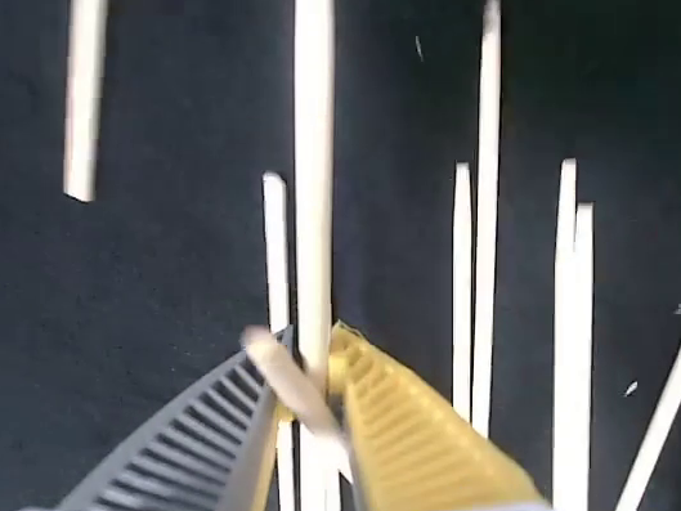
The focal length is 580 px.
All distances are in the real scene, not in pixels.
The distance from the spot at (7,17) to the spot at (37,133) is 0.040 m.
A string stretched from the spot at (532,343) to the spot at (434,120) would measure 0.082 m.
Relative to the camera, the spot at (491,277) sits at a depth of 0.195 m.
